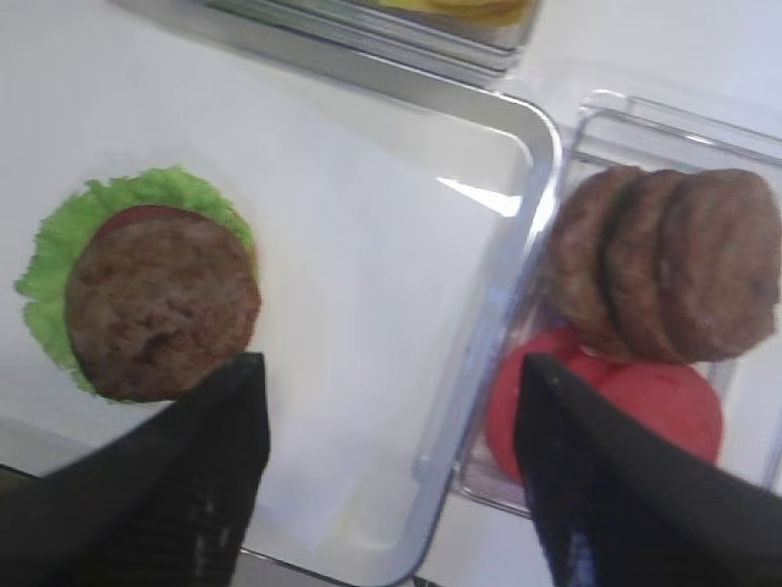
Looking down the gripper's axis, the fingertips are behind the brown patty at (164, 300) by 15.7 cm.
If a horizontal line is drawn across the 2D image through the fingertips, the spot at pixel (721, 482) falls below it.
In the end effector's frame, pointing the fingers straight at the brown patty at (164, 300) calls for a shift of 10.8 cm left and 4.8 cm down.
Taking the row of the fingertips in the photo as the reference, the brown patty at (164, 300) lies above it.
